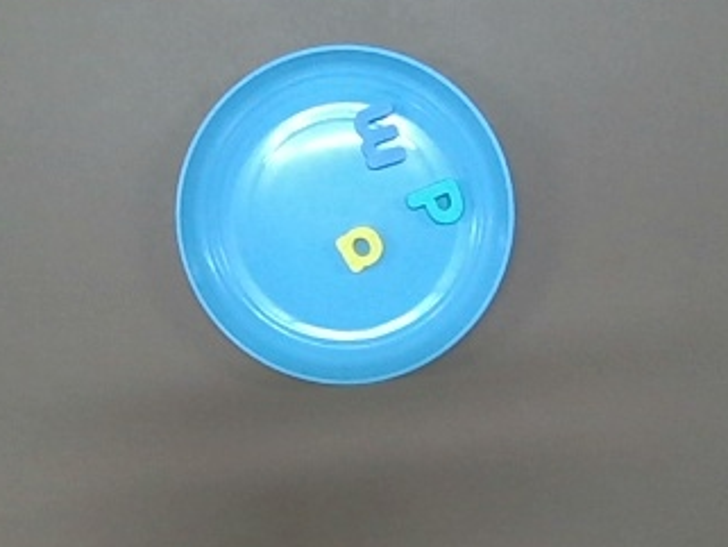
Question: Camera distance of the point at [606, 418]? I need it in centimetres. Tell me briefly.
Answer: Looks like 55.6cm.

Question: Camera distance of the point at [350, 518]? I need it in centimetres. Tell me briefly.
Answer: Looks like 55.9cm.

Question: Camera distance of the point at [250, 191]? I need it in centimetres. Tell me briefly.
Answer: Looks like 52.8cm.

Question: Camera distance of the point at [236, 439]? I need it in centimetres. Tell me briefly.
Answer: Looks like 55.3cm.

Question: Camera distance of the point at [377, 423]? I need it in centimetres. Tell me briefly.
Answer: Looks like 55.3cm.

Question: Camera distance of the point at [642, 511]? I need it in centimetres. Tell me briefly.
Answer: Looks like 56.3cm.

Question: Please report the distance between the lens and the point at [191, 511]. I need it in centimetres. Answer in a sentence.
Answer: I'd estimate 55.7cm.

